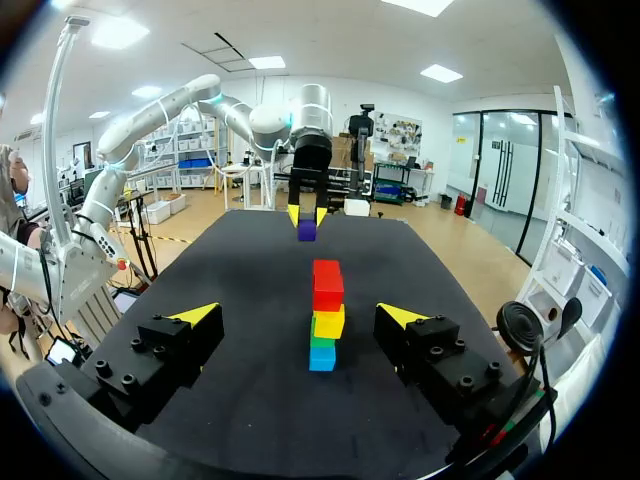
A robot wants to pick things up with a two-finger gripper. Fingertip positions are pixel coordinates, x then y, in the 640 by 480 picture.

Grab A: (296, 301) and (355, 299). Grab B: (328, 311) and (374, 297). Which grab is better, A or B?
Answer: A

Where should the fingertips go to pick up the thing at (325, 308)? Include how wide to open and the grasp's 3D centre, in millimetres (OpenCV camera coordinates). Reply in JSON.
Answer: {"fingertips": [[303, 297], [347, 298]], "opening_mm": 52, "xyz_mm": [23, 77, 239]}

